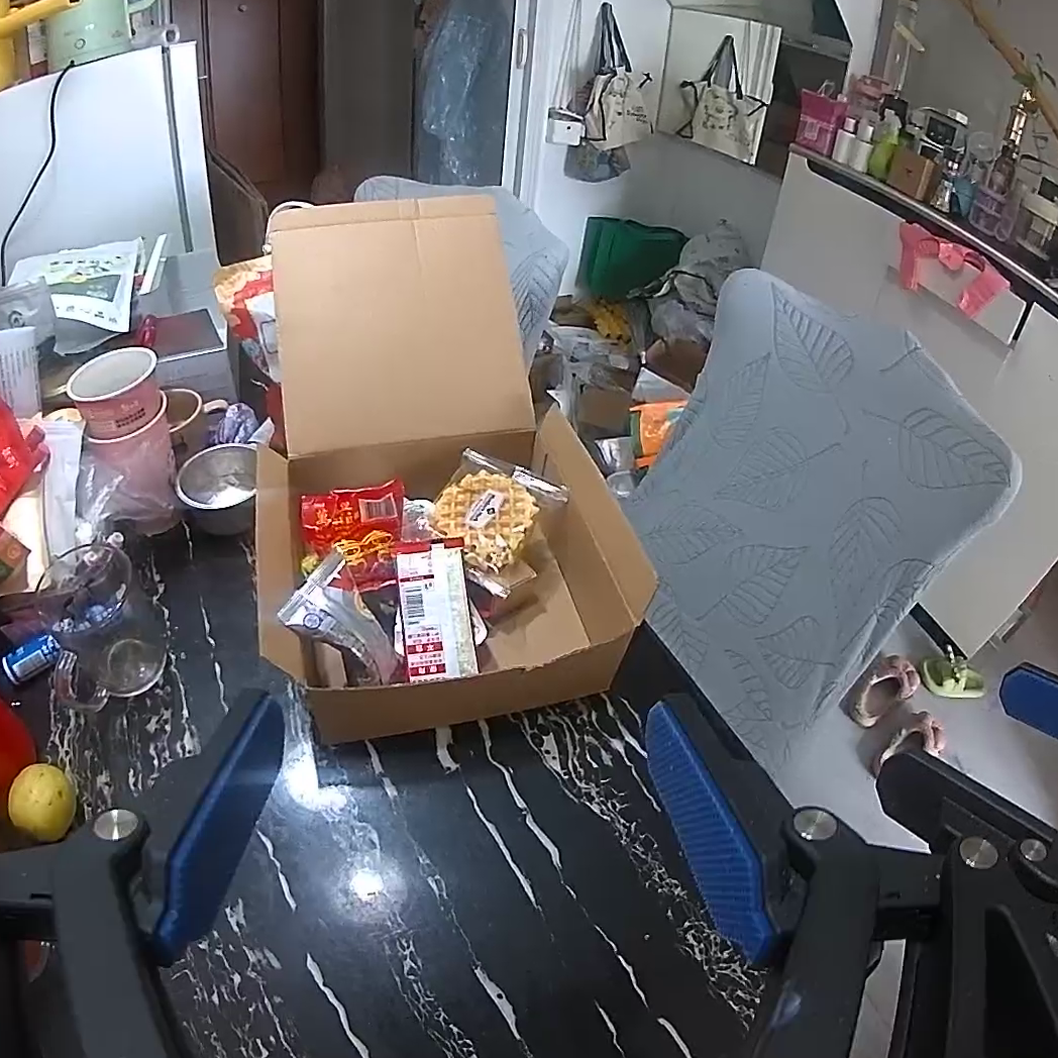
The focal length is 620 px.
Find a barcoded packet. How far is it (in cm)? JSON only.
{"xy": [432, 610], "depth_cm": 46.9}
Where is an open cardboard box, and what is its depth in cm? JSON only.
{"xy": [403, 340], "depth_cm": 54.7}
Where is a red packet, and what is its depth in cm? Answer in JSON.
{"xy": [351, 517], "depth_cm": 48.5}
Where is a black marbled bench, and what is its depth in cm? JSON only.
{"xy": [422, 963], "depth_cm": 33.3}
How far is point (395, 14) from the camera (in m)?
2.137
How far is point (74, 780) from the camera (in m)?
0.394
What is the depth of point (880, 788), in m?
0.116
